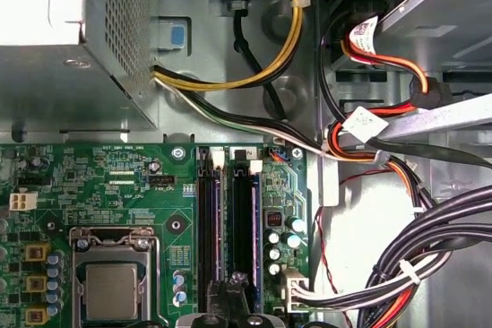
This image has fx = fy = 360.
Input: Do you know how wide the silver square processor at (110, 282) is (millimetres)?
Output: around 29 mm
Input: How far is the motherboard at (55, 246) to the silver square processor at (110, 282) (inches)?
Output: around 1.6 in
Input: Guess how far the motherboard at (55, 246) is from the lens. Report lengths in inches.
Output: around 8.3 in
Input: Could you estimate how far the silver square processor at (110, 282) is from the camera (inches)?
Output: around 8.1 in
